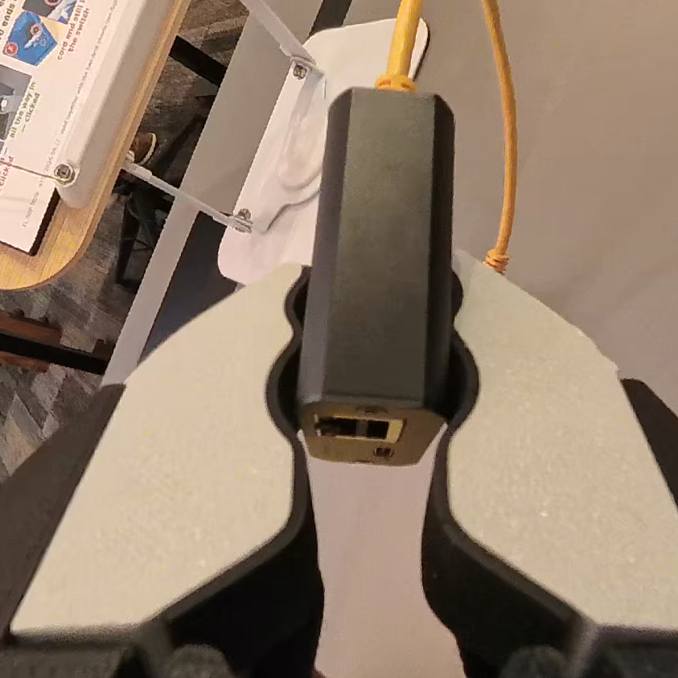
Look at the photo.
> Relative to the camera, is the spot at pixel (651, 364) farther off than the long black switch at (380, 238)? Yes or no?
Yes.
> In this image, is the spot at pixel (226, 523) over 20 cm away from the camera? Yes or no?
No.
